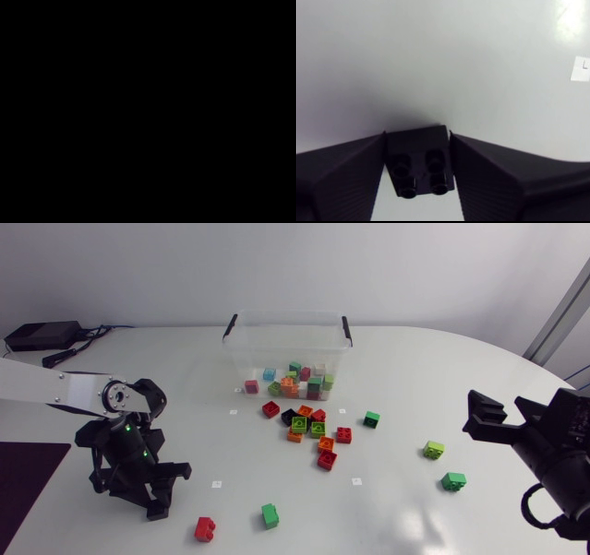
Which one is farther, camera-wise: point (350,69) or point (585,96)?
Point (585,96)

Find the depth of the black brick @ (422,166). No need to be exact.
Approximately 4 inches

Give me the depth of point (418,40). No need to be exact.
Approximately 4 inches

What distance is point (304,126) from the camera at? No need to be exact.
Approximately 4 inches

